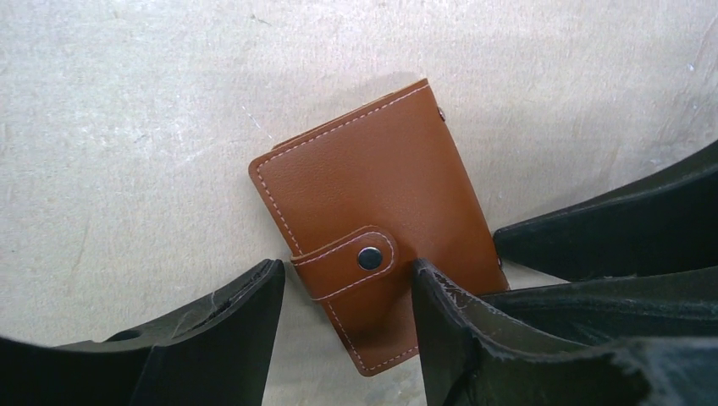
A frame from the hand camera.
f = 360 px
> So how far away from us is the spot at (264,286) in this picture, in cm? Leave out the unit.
11.7
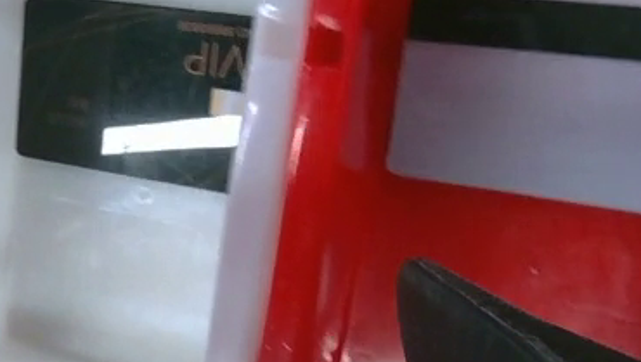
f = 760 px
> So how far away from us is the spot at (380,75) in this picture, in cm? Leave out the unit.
19.7
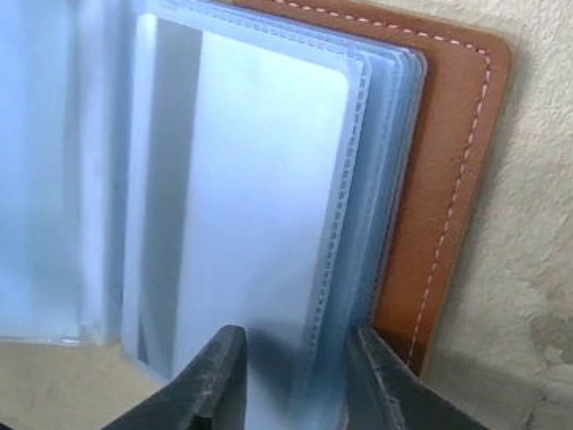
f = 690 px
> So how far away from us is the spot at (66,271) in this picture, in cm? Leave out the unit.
17.6
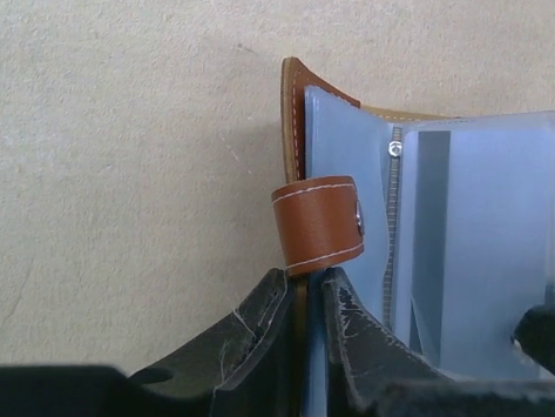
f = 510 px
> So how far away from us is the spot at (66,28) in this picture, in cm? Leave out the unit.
17.1
